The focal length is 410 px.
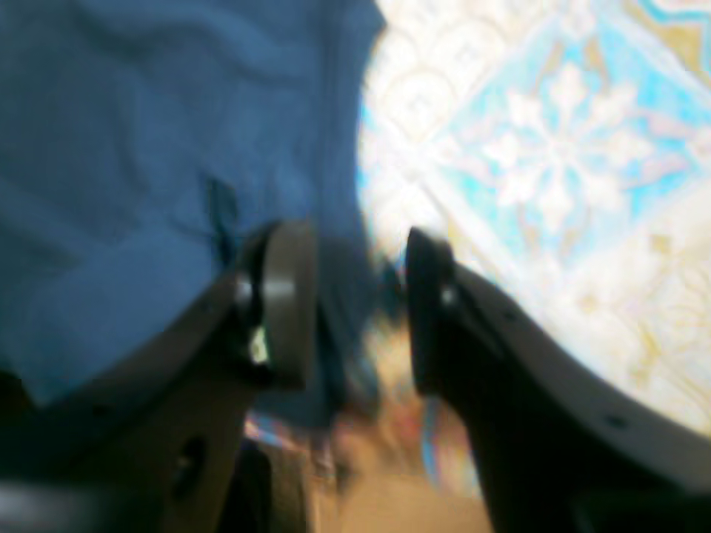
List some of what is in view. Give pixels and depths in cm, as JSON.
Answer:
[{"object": "shirt", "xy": [103, 164], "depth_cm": 22.7}]

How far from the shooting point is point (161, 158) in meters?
0.215

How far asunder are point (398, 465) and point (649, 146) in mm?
167

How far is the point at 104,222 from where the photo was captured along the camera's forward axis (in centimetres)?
22.4

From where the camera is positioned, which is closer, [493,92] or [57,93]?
[493,92]

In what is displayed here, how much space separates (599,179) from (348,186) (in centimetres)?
10.1

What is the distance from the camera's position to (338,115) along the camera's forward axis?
0.184 meters

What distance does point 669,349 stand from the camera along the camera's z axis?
0.501 feet

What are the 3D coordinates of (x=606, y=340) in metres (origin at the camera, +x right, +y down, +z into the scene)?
(0.099, 0.029, 0.160)

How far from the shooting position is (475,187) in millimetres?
175

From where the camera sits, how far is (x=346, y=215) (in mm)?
178

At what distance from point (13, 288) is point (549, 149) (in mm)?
296

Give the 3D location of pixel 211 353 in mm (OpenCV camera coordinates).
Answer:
(-26, 16, 74)

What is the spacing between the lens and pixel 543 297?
0.548ft

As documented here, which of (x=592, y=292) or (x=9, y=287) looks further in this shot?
(x=9, y=287)

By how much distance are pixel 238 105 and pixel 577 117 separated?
0.153m

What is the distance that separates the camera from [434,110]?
0.587ft
